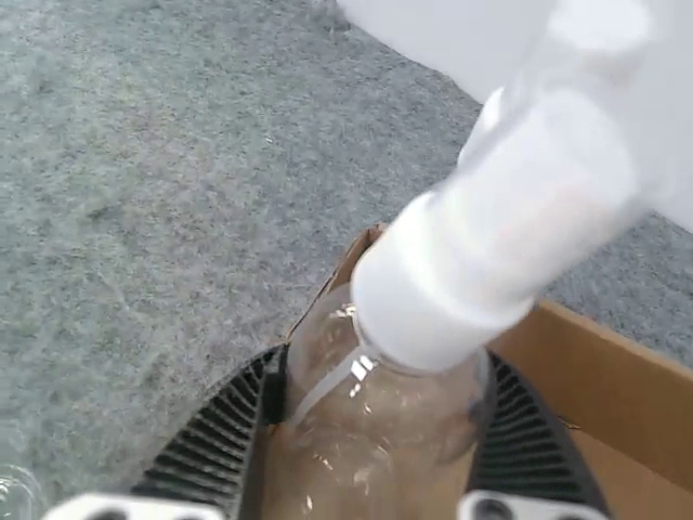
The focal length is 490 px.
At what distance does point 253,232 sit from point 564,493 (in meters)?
0.182

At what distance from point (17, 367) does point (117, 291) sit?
43 mm

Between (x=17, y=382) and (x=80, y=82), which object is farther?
(x=80, y=82)

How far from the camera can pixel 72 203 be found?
0.220m

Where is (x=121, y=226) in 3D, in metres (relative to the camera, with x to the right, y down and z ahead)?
(-0.105, -0.015, 0.219)

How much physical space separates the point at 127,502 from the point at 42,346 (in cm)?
13.5

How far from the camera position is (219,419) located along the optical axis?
0.098 m

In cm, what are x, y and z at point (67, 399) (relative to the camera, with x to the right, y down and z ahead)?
(-10.4, 5.0, 17.6)

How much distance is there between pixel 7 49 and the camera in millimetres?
272

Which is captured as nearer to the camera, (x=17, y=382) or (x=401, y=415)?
(x=401, y=415)

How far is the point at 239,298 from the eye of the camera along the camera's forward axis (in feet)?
0.694

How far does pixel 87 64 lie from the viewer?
279mm

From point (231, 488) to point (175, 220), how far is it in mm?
167

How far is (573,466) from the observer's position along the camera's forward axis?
0.278 ft

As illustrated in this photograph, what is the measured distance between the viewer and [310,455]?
4.34 inches

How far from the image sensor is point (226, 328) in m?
0.202

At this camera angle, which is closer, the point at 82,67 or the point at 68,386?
the point at 68,386
